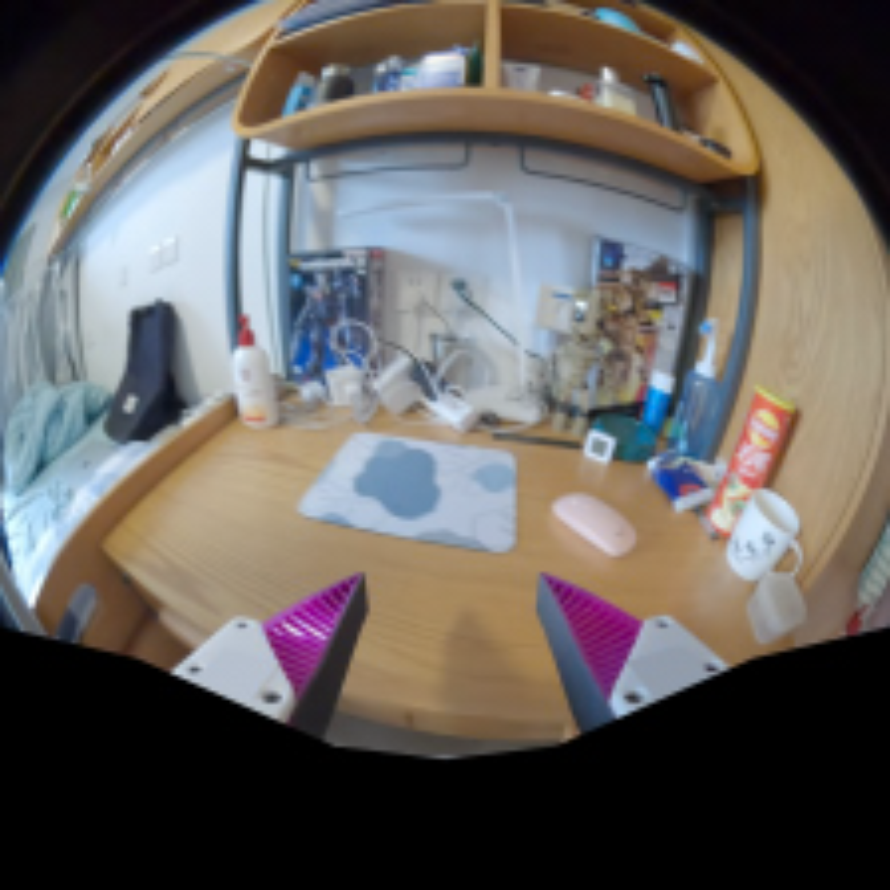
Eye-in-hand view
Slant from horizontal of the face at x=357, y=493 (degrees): 1
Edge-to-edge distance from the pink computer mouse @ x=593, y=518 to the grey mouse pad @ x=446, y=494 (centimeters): 4.7
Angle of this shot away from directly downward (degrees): 59
